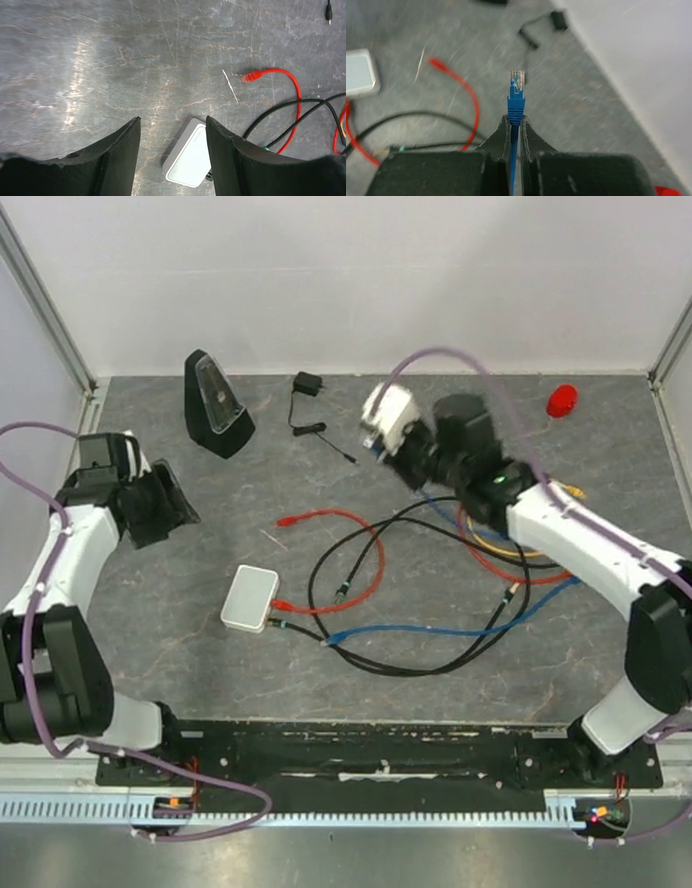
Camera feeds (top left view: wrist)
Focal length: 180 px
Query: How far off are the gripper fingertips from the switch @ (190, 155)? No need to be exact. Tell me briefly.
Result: The Euclidean distance from the gripper fingertips to the switch @ (190, 155) is 6 in.
